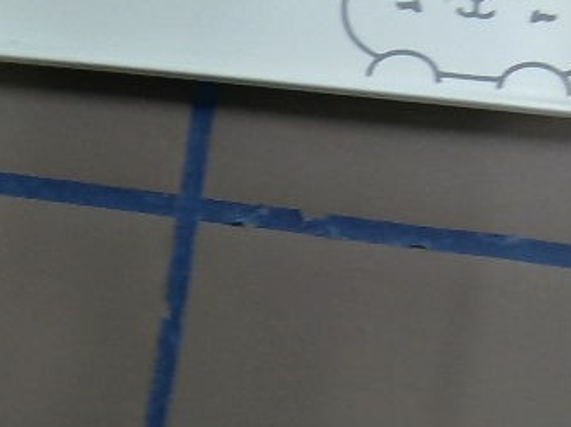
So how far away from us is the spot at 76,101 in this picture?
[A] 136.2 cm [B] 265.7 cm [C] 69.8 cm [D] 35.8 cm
[D] 35.8 cm
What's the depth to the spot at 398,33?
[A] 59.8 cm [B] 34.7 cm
[B] 34.7 cm
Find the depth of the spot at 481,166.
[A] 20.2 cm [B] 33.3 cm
[B] 33.3 cm
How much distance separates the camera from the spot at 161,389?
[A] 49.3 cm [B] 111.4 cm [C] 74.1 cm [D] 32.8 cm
[D] 32.8 cm
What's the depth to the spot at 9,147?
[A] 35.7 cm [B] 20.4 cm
[A] 35.7 cm
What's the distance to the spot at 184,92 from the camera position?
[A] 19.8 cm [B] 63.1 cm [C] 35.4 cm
[C] 35.4 cm
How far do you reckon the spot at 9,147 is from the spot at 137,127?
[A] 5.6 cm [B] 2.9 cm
[A] 5.6 cm
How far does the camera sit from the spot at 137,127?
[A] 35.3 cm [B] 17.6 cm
[A] 35.3 cm
